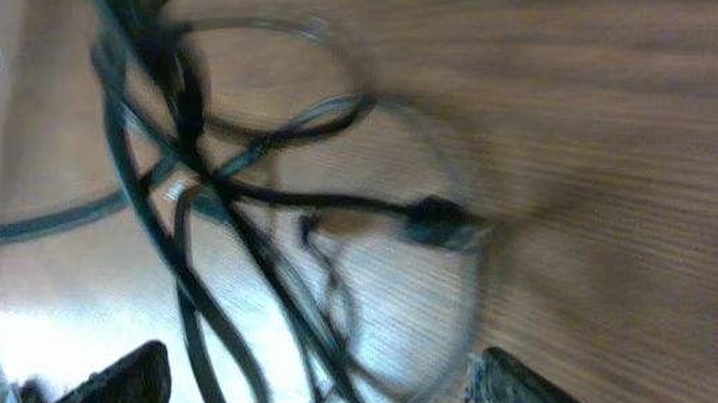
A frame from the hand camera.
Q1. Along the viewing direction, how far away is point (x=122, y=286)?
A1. 31 centimeters

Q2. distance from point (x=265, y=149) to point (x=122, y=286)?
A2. 18 centimeters

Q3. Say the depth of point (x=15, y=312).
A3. 49 centimeters

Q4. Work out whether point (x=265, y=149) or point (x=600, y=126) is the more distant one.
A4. point (x=265, y=149)

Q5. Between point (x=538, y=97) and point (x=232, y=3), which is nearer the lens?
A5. point (x=538, y=97)

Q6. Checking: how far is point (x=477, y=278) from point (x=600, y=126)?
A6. 6 centimeters

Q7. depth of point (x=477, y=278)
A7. 14 centimeters

